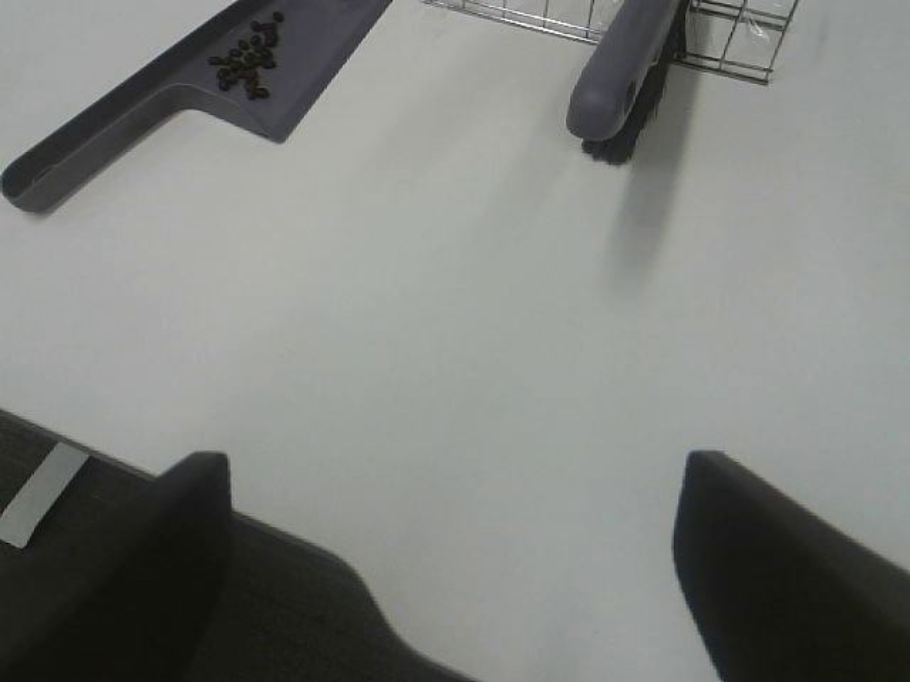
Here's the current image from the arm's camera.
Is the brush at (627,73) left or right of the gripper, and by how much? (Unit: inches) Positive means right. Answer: 3.6
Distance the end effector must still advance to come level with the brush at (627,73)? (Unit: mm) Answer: 272
